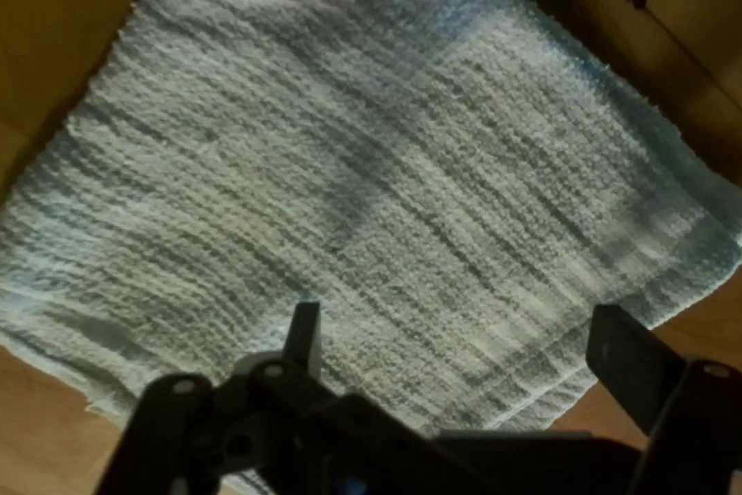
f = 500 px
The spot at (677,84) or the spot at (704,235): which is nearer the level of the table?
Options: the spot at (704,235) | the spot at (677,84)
the spot at (677,84)
